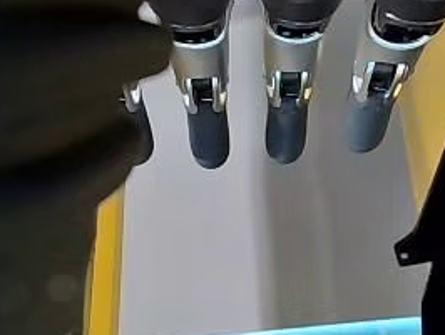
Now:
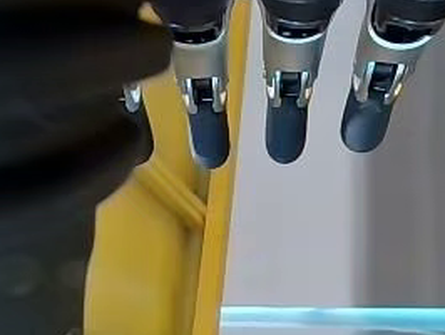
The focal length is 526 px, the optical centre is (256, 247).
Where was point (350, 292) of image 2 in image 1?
[258, 316]
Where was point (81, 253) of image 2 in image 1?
on the gripper
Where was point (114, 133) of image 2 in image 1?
on the gripper
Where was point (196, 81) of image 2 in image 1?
on the gripper
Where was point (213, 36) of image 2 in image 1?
on the gripper
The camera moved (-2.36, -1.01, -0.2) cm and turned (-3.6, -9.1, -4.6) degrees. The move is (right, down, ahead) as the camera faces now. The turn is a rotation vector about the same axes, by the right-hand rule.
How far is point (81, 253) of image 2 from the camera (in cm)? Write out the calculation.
Same point in image 1: it moves with the camera, so can't triangulate
Depth by eye: about 6.8 cm
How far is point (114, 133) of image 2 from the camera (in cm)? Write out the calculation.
Same point in image 1: it moves with the camera, so can't triangulate
Depth by eye: about 6.5 cm
